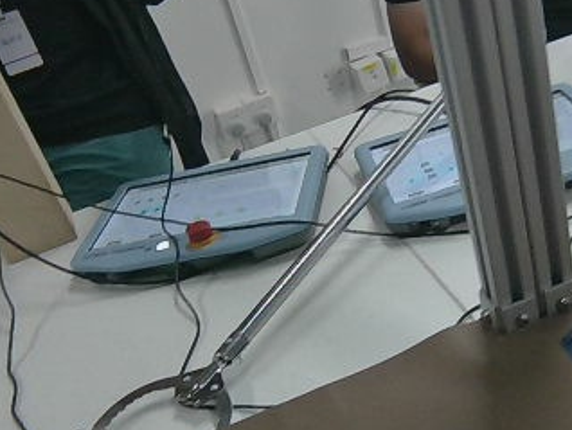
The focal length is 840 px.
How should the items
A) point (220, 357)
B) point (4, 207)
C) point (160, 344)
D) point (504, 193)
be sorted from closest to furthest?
point (504, 193) < point (220, 357) < point (160, 344) < point (4, 207)

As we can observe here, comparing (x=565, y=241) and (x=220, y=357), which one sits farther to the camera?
(x=220, y=357)

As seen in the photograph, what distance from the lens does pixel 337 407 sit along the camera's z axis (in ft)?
1.836

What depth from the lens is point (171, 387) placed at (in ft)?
2.647

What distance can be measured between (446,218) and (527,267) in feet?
1.203

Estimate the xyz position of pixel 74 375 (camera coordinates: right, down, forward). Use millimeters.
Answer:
(-215, 164, 877)

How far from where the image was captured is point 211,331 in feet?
2.866

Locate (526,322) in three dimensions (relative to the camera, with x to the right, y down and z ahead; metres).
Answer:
(0.167, 0.075, 0.567)

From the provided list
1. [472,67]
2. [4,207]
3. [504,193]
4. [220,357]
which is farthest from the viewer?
[4,207]

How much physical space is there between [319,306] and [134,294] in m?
0.245

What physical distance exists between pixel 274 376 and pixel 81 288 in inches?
13.73

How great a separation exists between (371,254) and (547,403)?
0.423 meters

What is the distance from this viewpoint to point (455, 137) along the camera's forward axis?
51.5cm

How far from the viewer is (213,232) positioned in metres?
0.980

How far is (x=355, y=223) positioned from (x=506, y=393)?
18.71 inches

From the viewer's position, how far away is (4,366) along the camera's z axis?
3.073 feet

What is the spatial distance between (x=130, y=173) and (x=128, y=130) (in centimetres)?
8.3

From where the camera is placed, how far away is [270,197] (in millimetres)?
1024

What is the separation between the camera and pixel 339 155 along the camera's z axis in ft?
3.803

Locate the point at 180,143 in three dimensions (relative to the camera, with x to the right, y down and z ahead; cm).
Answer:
(-18.0, -12.3, 149.9)

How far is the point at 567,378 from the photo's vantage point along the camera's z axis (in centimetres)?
51.9
